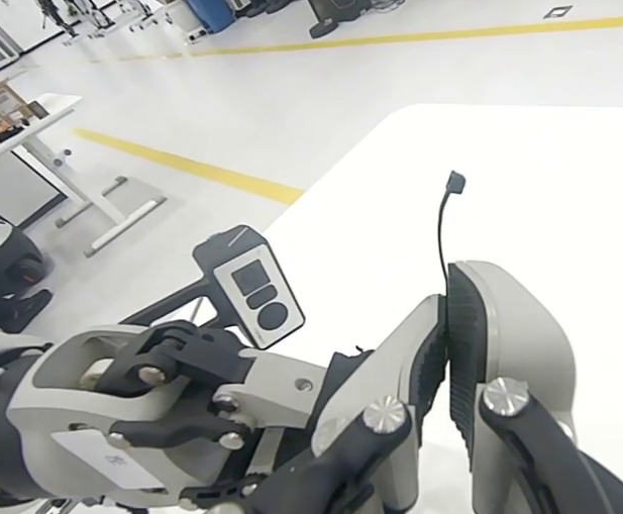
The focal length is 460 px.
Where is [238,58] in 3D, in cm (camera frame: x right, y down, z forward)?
(-53.8, -172.1, 442.8)

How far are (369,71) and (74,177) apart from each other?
168.3 centimetres

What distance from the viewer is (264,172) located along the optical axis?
2573 millimetres

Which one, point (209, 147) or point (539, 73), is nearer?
point (539, 73)

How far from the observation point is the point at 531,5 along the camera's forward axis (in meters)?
2.48

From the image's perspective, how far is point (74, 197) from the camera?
3.58 meters

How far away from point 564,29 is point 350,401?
2.68m

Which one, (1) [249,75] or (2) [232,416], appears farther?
(1) [249,75]

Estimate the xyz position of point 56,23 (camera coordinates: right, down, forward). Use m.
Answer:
(-2.658, -2.587, 6.389)

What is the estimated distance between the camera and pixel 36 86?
5.77 meters

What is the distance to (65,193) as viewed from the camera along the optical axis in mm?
3639

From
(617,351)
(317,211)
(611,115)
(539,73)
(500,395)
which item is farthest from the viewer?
(539,73)

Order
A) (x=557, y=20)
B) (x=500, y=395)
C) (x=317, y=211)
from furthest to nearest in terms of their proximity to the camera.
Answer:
1. (x=557, y=20)
2. (x=317, y=211)
3. (x=500, y=395)

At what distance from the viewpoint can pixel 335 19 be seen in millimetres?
3886

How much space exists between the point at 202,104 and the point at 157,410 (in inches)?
157.53

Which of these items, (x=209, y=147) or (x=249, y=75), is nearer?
(x=209, y=147)

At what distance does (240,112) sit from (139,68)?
2.60 m

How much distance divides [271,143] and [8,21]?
4.99m

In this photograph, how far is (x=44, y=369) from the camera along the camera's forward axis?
188 mm

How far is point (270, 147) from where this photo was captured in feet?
9.10

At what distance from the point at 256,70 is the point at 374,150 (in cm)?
354.7

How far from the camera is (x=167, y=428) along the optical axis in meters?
0.16

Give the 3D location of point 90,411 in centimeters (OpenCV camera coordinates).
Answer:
(-6.5, 5.0, 16.7)
